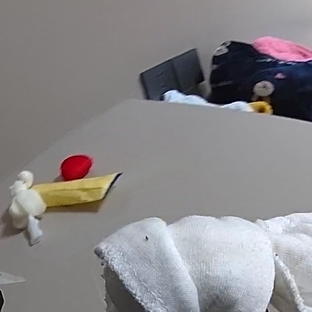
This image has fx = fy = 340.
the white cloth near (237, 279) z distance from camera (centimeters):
9
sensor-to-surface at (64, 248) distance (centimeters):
33
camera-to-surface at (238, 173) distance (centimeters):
35
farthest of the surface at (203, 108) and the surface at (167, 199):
surface at (203, 108)
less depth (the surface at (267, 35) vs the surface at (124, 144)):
surface at (124, 144)
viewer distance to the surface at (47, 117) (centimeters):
57
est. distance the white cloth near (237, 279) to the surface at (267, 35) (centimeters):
103
